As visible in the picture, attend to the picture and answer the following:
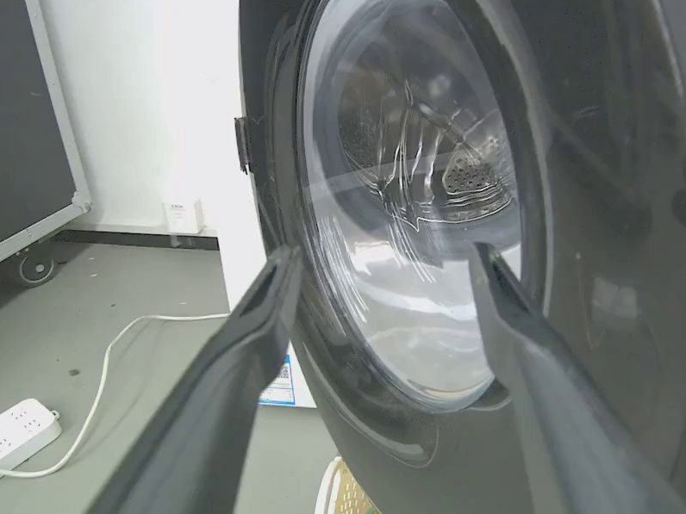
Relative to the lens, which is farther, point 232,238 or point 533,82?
point 232,238

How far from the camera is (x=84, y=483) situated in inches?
26.01

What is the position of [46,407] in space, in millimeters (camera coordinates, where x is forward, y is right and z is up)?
(754, -489, -249)

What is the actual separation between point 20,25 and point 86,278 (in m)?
0.610

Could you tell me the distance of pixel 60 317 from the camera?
3.378 feet

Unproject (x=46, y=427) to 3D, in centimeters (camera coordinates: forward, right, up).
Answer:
(72.2, -46.9, -27.0)

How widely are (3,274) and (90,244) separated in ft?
0.749

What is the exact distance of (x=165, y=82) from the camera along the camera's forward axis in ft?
3.409

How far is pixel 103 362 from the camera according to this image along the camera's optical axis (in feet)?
2.903

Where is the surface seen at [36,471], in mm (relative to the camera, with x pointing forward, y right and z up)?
(684, -459, -322)

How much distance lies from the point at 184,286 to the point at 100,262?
0.318 m

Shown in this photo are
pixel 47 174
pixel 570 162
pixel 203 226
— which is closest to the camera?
pixel 570 162

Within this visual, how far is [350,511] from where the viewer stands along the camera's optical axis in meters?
0.491

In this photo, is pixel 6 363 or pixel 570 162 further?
pixel 6 363

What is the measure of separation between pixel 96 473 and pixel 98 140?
0.840 m

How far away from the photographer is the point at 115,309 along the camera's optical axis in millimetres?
1045

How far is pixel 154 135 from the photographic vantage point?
111.7 cm

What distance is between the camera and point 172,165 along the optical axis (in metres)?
1.155

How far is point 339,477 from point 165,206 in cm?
94.6

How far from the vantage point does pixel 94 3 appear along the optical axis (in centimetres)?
97.3

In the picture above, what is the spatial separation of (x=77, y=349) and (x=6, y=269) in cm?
37.5

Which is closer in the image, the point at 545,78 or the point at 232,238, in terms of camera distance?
the point at 545,78

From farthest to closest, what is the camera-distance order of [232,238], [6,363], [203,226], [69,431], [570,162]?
[203,226] → [6,363] → [69,431] → [232,238] → [570,162]
